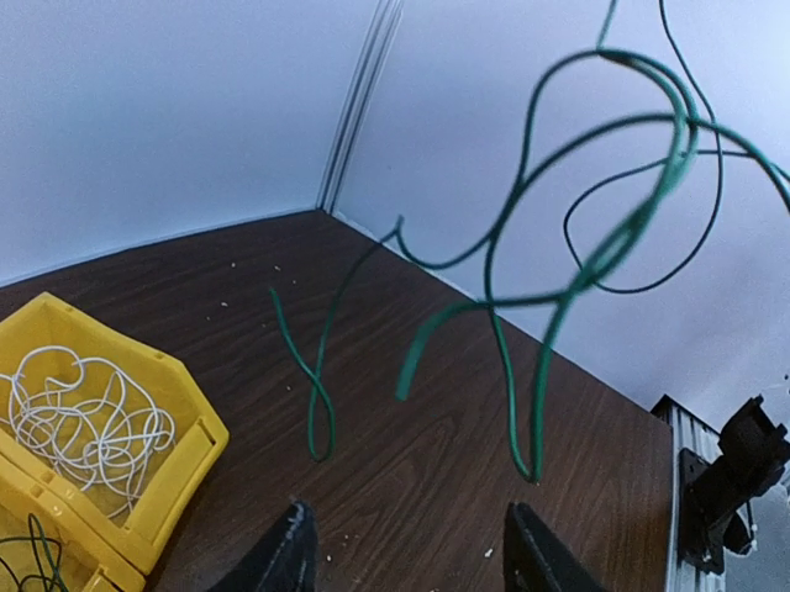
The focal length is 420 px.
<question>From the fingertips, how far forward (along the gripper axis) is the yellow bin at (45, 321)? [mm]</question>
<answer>138 mm from the fingertips.</answer>
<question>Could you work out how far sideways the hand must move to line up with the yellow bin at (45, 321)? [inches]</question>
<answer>Close to 10.6 in left.</answer>
